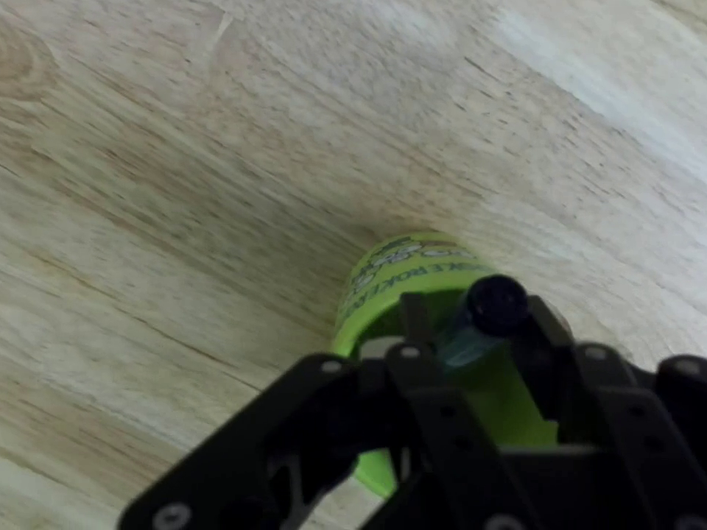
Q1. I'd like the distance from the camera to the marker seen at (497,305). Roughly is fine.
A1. Around 16 cm

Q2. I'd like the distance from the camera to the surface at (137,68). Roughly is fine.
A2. Around 25 cm

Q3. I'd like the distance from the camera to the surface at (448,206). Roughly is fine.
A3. Around 26 cm

